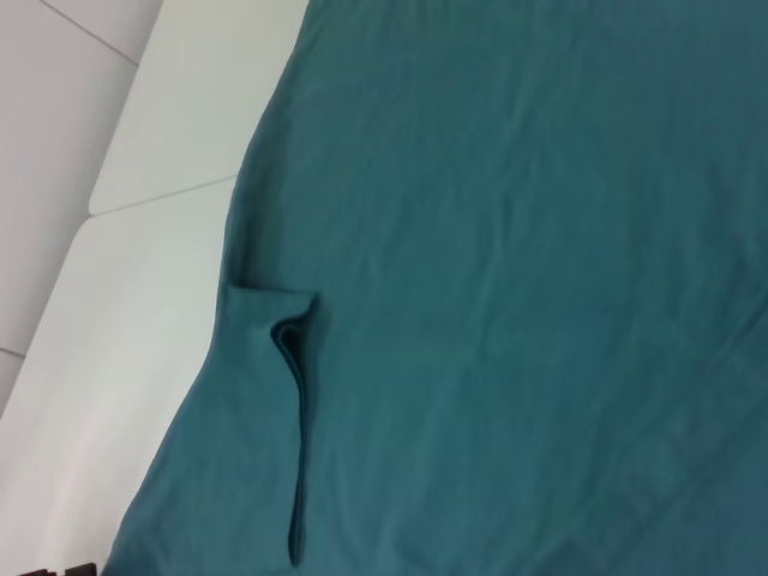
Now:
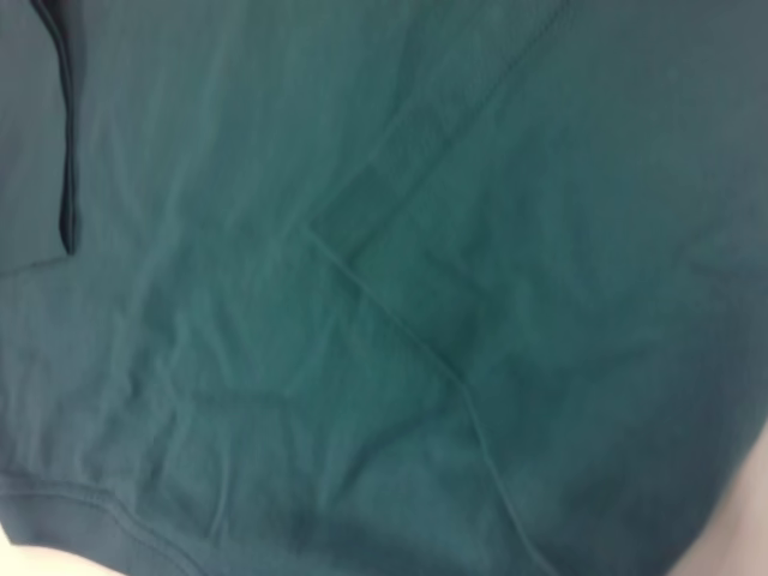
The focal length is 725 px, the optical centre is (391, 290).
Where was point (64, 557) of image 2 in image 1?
out of view
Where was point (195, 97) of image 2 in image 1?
[411, 445]
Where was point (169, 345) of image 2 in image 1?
out of view
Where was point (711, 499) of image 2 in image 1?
out of view
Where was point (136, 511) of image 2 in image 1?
out of view
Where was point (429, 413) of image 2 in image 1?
out of view
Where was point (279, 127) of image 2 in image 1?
[485, 485]
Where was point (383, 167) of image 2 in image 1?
[582, 540]
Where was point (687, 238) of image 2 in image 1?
out of view
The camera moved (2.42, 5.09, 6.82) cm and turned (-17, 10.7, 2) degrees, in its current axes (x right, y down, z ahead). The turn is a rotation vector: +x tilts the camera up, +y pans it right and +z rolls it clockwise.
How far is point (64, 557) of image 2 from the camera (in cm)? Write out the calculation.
In image 1: out of view, so can't triangulate
Depth by eye ≈ 32.3 cm
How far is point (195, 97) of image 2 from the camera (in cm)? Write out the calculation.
In image 1: (411, 445)
Lens distortion: small
Corrected for the turn = (411, 445) rotated by (17, -10.7, -2) degrees = (276, 229)
Shift in y = 229 − 97 = 132 px
Pixels from centre = 229 − 290 = -61 px
Depth = (focal length × move down − pixels from centre × move ahead) / shift = (725 × 5.09 − (-61) × 6.82) / 132 = (3690.25 − (-416.02)) / 132 = 4106.27 / 132 = 31.1 cm
